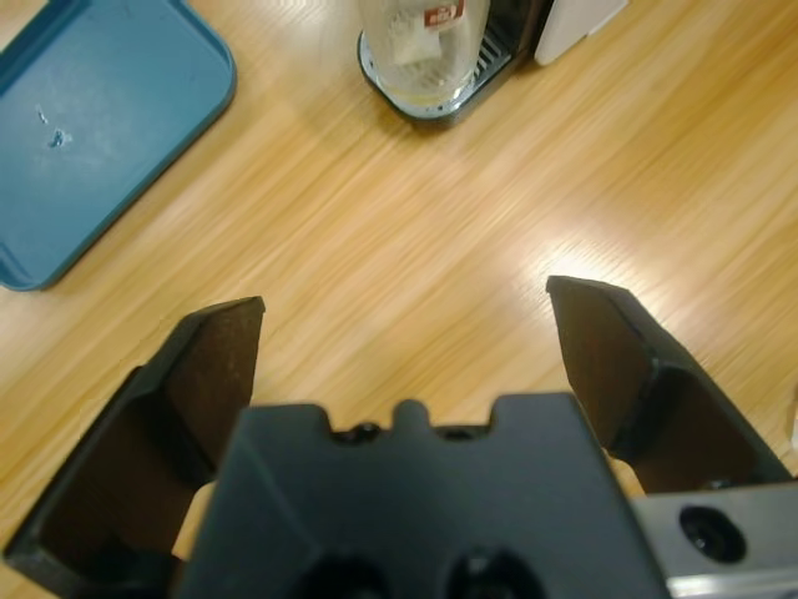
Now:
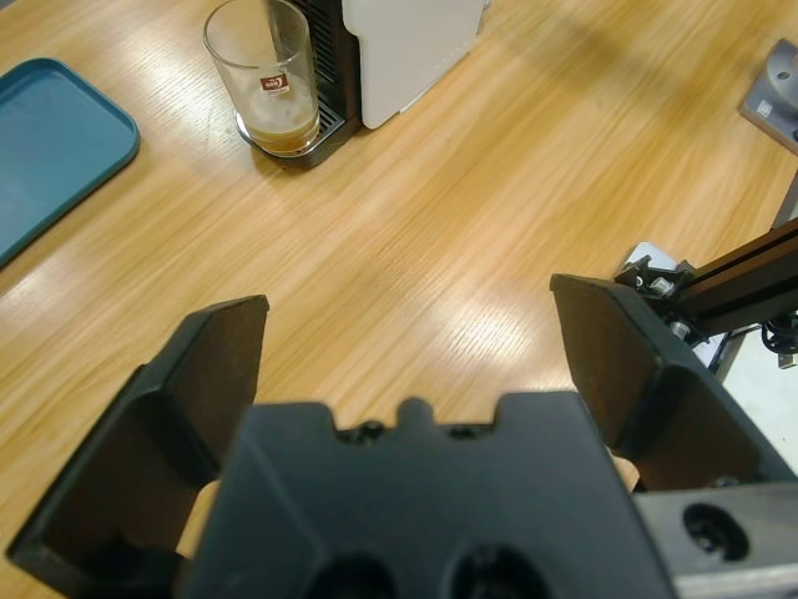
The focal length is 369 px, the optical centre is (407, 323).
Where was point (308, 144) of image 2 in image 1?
[456, 96]
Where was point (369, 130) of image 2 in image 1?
[539, 66]
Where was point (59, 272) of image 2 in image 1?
[157, 253]
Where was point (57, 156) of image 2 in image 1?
[142, 97]
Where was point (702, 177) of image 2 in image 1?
out of view
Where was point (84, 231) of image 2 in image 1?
[180, 202]
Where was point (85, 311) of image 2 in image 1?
[188, 303]
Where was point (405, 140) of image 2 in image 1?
[591, 82]
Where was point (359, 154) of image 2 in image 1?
[519, 104]
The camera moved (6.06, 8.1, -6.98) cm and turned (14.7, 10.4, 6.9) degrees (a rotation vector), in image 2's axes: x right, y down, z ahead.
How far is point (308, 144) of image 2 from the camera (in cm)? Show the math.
Same point in image 1: (456, 96)
Lens distortion: small
With the camera's turn undone = (456, 96) rotated by (-14.7, -10.4, -6.9) degrees = (368, 211)
Shift in y = 211 - 144 = 67 px
Pixels from centre = 211 - 323 = -112 px
Depth = (focal length * move down - pixels from centre * move ahead) / shift = (369 * 8.1 - (-112) * (-6.98)) / 67 = (2988.9 - 781.76) / 67 = 2207.14 / 67 = 32.9 cm
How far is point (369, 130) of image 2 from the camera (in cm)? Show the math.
Same point in image 1: (539, 66)
Lens distortion: small
With the camera's turn undone = (539, 66) rotated by (-14.7, -10.4, -6.9) degrees = (434, 186)
Shift in x = 434 - 369 = 65 px
Pixels from centre = 434 - 407 = 27 px
Depth = (focal length * move right - pixels from centre * move ahead) / shift = (369 * 6.06 - 27 * (-6.98)) / 65 = (2236.14 - (-188.46)) / 65 = 2424.6 / 65 = 37.3 cm
